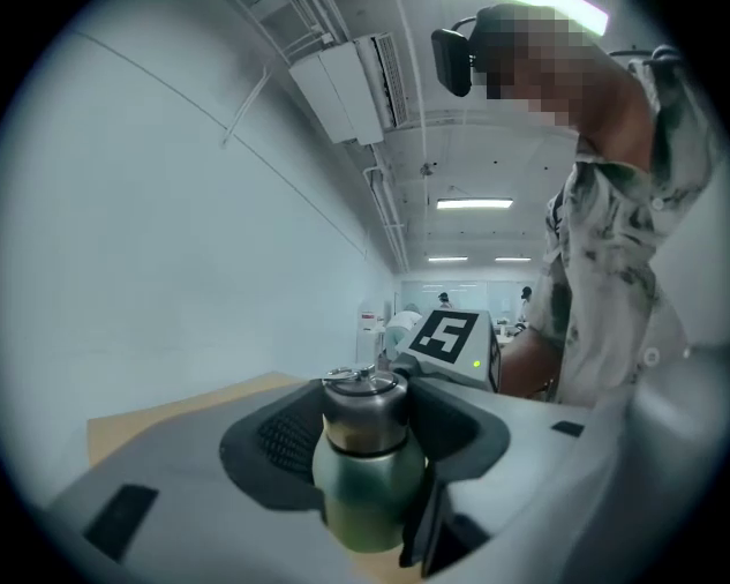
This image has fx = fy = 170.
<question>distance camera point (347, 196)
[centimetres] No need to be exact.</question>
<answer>232 centimetres</answer>
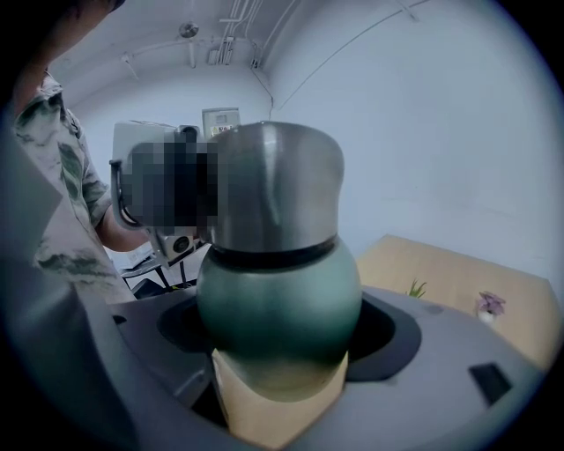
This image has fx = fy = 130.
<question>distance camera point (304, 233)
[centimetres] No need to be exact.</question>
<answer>7 centimetres</answer>
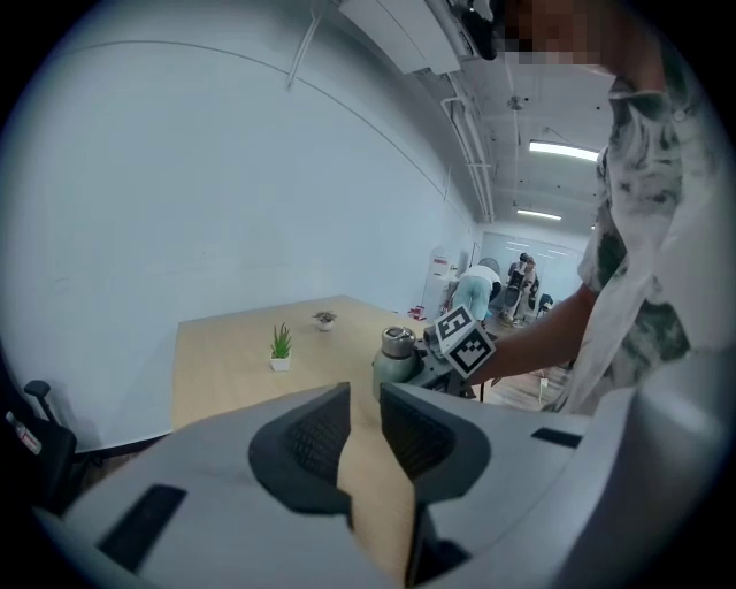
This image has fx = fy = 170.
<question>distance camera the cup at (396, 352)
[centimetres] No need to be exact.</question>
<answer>26 centimetres</answer>
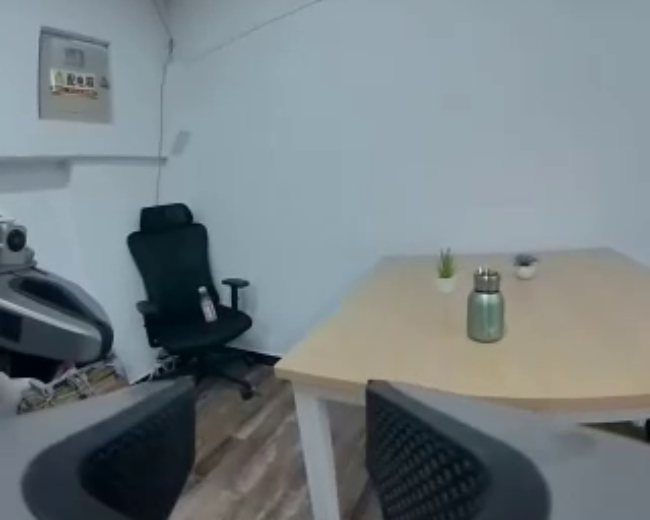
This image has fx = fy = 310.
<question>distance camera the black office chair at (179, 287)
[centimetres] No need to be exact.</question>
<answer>181 centimetres</answer>
